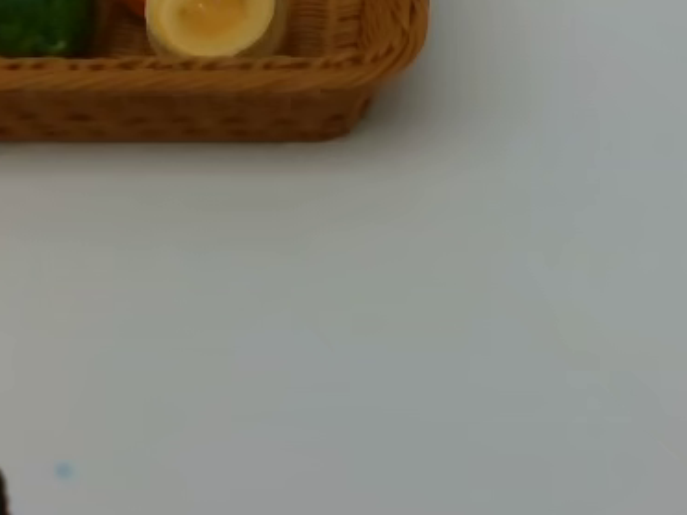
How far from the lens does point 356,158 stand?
20.59 inches

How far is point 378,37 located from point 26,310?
20.5 cm

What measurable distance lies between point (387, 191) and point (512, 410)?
129 millimetres

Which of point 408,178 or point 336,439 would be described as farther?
point 408,178

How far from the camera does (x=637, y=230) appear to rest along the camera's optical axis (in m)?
0.483

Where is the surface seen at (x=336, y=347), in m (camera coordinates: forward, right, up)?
(0.447, -0.003, -0.036)

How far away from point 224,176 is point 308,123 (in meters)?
0.046

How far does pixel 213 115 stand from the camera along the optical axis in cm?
50.7

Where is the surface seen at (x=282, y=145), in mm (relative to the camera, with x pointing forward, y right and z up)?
(531, -29, 54)

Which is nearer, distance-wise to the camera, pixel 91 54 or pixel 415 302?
pixel 415 302

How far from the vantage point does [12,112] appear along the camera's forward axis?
0.507 m

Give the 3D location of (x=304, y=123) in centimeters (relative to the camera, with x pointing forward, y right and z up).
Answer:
(51.5, -1.8, 6.2)

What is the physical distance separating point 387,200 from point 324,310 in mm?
69

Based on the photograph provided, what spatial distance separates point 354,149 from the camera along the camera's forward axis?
52.7cm

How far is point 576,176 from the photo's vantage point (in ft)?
1.666

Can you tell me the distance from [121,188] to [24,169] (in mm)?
49

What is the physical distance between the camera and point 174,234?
0.494m

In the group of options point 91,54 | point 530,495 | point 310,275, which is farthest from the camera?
point 91,54

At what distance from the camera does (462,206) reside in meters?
0.498

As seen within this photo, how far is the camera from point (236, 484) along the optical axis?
40.7 centimetres

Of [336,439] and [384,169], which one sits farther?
[384,169]

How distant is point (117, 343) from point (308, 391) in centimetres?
8.2

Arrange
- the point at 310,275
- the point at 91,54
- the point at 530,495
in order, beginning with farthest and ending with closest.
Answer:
1. the point at 91,54
2. the point at 310,275
3. the point at 530,495
